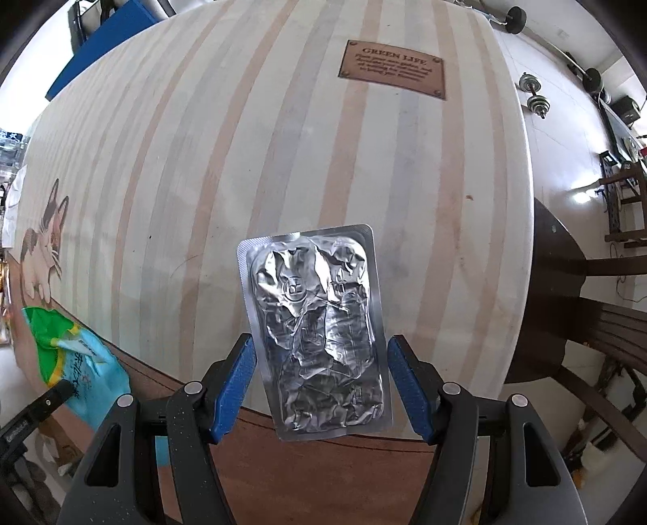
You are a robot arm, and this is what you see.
Point to the brown printed plaque. Answer can't see it if you can't see it.
(392, 75)
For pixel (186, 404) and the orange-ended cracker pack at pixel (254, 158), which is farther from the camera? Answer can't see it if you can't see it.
can't see it
What's the distance to the crumpled silver foil blister pack at pixel (318, 327) from the camera position? (in mm) Roughly is fine. Say it as you would aloud. Answer can't see it if you can't see it.
one hundred twelve millimetres
Need depth of pixel (367, 171) from the camera. (in mm) Roughly is fine. Say it as you would aloud.
one hundred fifty-six millimetres
Looking at this photo, what's the depth of pixel (392, 334)? (in mm) Roughly is fine. Say it as you would aloud.
one hundred fifty-five millimetres
